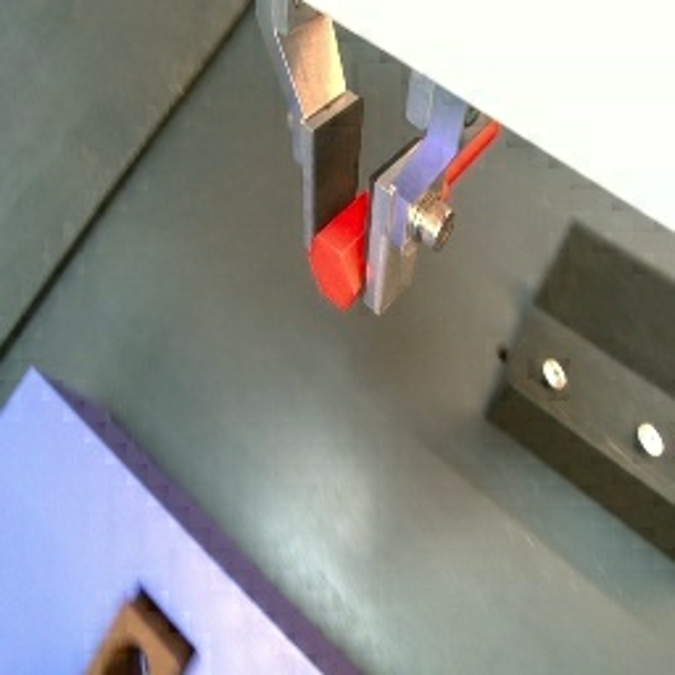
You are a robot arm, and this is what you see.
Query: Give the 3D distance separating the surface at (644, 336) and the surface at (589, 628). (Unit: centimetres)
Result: 11.5 centimeters
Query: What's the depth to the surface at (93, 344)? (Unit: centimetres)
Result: 26.6 centimeters
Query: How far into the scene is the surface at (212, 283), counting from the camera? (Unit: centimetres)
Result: 27.0 centimeters
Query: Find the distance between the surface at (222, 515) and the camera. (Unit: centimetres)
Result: 22.9 centimeters
